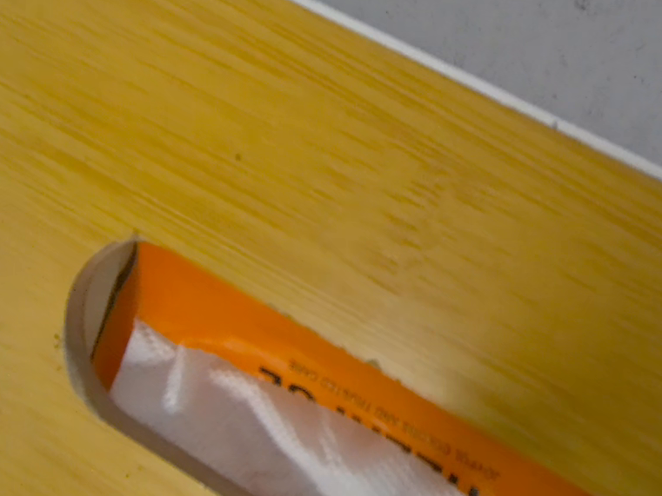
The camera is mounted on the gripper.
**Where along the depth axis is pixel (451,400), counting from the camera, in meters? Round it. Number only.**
0.09

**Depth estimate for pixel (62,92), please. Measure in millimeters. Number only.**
121

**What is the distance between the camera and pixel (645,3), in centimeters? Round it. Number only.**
15

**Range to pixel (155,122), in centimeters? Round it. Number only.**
11

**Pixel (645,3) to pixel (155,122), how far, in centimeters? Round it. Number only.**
13

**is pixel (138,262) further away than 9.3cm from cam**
yes

